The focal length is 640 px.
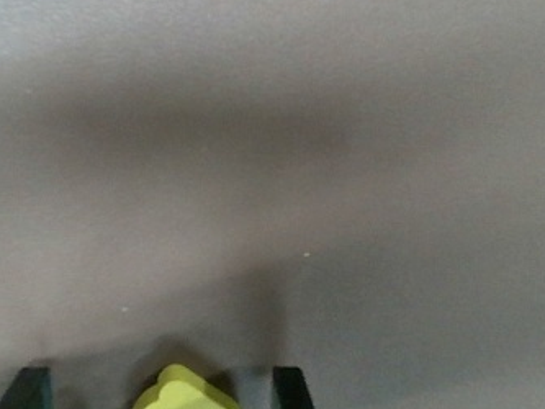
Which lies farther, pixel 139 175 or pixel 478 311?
pixel 478 311

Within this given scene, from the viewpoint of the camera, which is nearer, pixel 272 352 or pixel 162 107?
pixel 162 107

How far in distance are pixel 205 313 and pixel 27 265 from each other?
0.044m

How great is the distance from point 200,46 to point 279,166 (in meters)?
0.033

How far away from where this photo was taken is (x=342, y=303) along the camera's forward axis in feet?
0.533

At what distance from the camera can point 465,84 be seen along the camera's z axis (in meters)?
0.152

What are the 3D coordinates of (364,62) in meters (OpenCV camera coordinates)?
(0.021, -0.032, 0.146)

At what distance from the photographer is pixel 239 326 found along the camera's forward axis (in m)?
0.159

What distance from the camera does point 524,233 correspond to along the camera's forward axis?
0.544 feet

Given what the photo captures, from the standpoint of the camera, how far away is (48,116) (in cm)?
13.6

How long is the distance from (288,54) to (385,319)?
71 millimetres

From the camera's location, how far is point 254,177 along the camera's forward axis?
14.9cm

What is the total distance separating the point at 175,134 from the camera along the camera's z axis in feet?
0.468

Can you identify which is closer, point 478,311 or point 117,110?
point 117,110

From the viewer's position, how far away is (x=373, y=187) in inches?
6.10

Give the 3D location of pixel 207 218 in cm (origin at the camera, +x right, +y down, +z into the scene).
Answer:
(-1.6, 0.3, 15.0)

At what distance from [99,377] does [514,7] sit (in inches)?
5.20

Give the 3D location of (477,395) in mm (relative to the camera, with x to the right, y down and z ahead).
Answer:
(53, 50, 177)

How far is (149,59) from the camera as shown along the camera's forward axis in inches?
5.38

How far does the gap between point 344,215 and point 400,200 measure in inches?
0.55

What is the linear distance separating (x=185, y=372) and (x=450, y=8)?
106 millimetres
